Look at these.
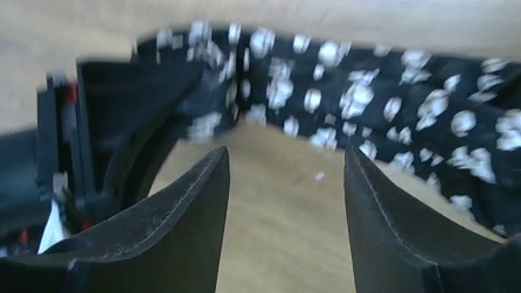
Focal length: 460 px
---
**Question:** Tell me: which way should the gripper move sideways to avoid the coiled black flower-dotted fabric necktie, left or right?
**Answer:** Left.

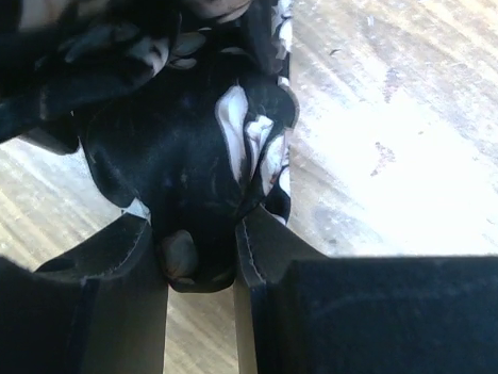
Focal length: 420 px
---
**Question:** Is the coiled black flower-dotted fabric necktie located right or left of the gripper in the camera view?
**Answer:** Left.

